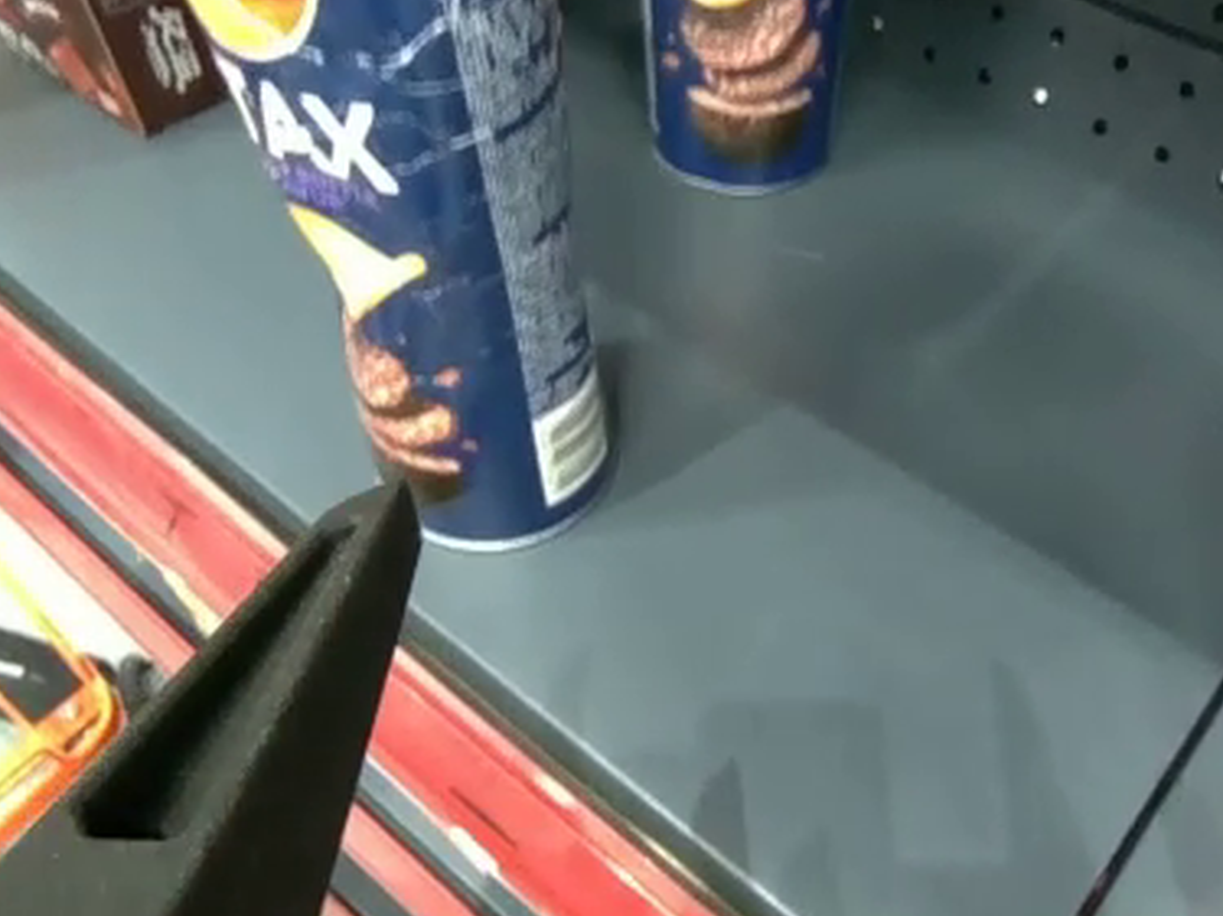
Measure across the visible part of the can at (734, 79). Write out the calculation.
Actual size ≈ 6.4 cm
Edge pixels: (650, 79), (836, 79)
Apparent size = 836 - 650 = 186 px
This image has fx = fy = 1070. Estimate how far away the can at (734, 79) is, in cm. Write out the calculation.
Distance from the camera = focal length * actual size / apparent size = 1070 * 6.4 / 186 = 36.8 cm
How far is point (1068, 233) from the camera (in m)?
0.378
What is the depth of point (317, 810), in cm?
9.1
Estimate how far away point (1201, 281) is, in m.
0.366
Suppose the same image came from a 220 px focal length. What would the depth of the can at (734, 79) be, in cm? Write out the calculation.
Distance from the camera = focal length * actual size / apparent size = 220 * 6.4 / 186 = 7.6 cm
